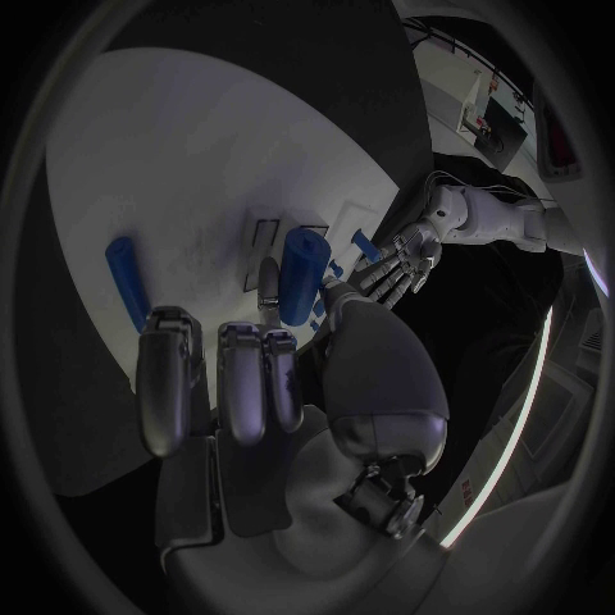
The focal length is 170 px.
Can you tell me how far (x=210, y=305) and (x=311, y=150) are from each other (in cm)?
12.3

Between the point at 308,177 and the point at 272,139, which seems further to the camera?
the point at 308,177

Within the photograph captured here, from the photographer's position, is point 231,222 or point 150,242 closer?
point 150,242

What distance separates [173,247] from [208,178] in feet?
0.12

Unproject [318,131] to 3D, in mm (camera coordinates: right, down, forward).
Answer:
(11, -94, 92)

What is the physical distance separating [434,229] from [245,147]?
1.316 feet

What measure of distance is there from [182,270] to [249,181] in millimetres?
61

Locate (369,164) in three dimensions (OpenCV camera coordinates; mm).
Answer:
(71, -120, 150)

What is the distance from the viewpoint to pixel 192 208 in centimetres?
7.4

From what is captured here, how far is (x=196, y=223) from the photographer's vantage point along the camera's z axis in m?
0.08

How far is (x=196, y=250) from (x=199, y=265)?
0.036ft

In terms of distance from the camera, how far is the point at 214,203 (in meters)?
0.08

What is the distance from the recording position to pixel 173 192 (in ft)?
0.20

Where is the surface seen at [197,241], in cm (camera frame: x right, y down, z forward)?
(-6.2, -3.1, 8.9)

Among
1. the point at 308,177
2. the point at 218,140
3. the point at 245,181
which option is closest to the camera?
the point at 218,140

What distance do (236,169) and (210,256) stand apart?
0.160 feet

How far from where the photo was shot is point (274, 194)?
0.345 ft

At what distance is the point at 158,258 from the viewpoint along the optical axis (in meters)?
0.07

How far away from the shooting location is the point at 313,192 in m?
0.13

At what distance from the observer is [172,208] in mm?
66

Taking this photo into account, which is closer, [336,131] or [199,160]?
[199,160]

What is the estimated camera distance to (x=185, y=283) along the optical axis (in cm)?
10.0

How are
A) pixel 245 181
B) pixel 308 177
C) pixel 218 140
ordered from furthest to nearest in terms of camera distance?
1. pixel 308 177
2. pixel 245 181
3. pixel 218 140
